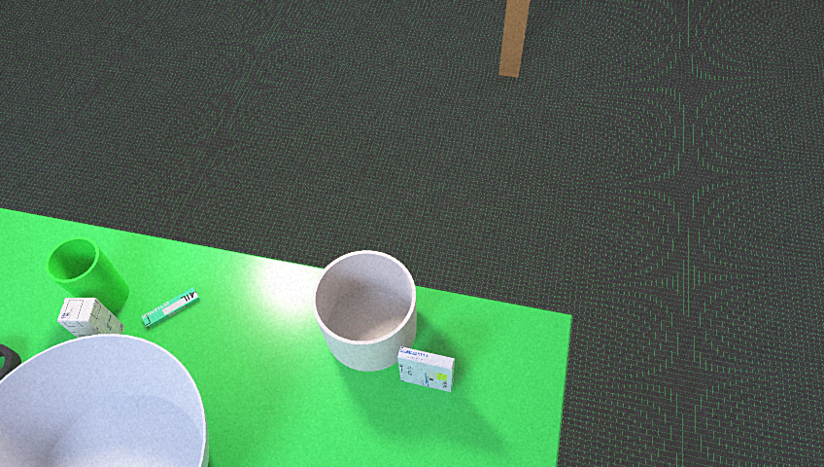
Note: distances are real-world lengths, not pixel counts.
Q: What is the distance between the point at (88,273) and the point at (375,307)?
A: 0.310 metres
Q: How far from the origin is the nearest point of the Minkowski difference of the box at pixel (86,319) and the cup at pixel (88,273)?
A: 0.011 metres
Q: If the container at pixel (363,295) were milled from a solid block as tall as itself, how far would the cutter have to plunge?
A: 0.074 metres
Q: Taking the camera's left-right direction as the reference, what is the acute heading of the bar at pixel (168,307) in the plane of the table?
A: 34 degrees
